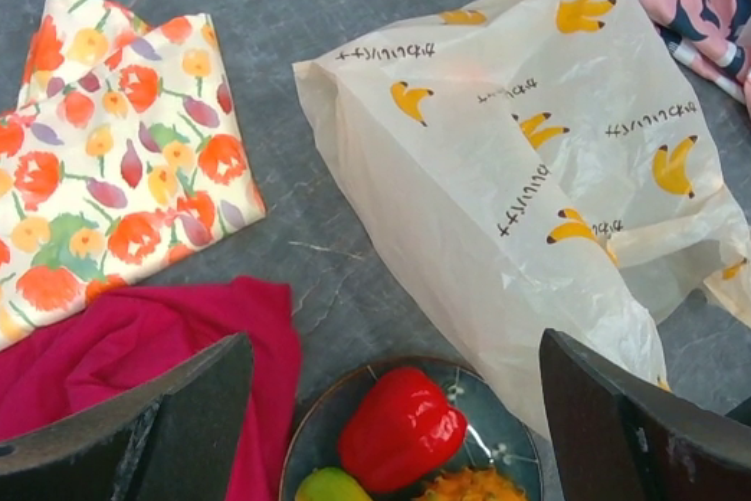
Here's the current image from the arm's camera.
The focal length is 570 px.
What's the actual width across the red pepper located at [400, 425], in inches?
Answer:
3.5 in.
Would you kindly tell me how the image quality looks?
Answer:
Fairly even lighting, slightly soft detail
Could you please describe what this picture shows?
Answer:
A gripper's dark jaws are over a grey surface with several pieces of fabric, a crumpled pale printed bag, and a dark plate holding colourful produce.
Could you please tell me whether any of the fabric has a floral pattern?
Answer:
Yes, it does.
